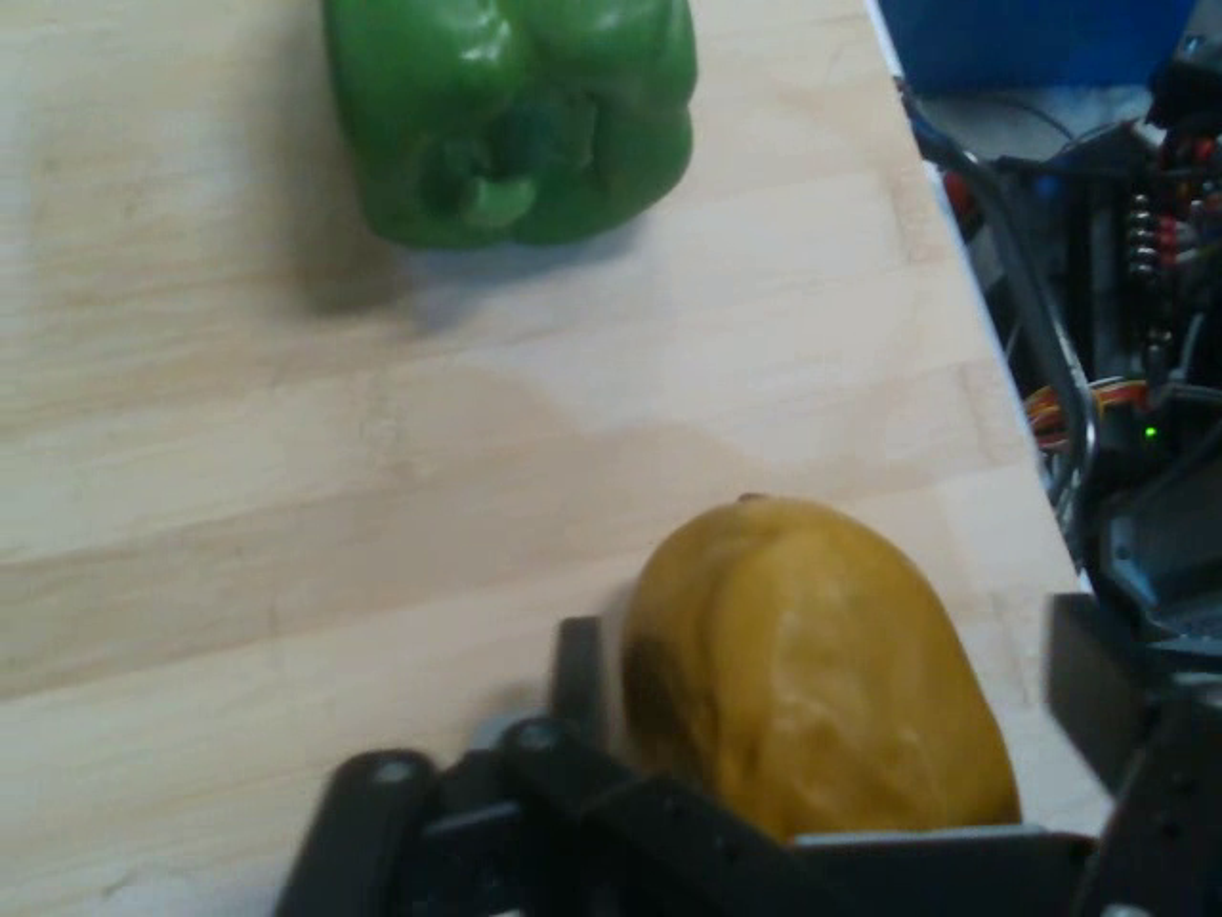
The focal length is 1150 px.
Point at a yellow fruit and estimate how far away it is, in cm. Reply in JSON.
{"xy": [799, 679], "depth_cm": 16.2}
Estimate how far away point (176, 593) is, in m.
0.214
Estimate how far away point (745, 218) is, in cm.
25.7
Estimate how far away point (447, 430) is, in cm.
23.2
